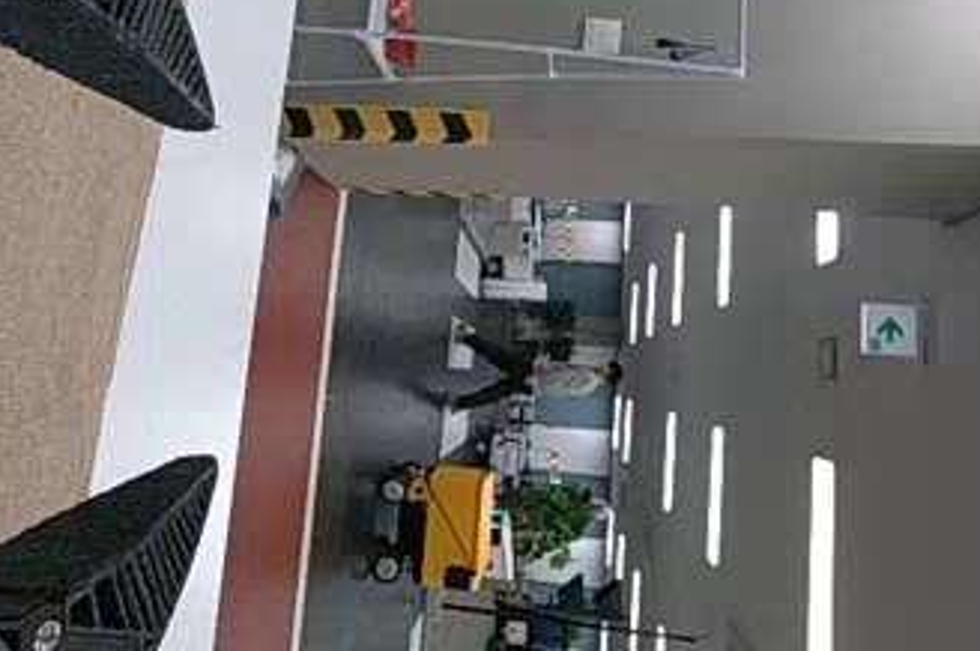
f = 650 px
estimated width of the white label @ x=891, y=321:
0.23 meters
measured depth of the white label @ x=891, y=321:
2.82 meters
